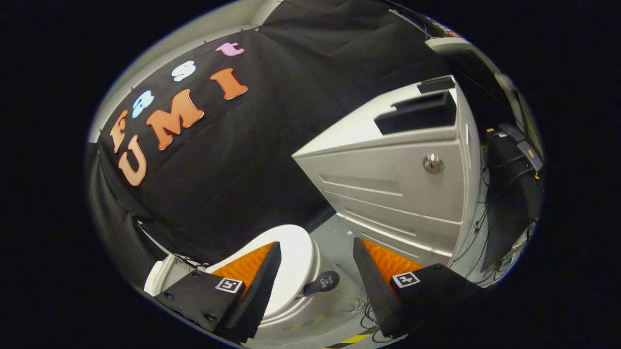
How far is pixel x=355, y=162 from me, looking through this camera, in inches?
9.4 in from the camera.
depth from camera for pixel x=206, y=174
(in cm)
I'd estimate 81.1 cm.
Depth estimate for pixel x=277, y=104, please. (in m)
Approximately 0.892 m.
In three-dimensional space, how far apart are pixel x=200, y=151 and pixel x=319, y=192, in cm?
~87.6 cm
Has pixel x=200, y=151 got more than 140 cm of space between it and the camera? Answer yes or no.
No.
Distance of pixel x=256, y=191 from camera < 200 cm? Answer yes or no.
Yes.
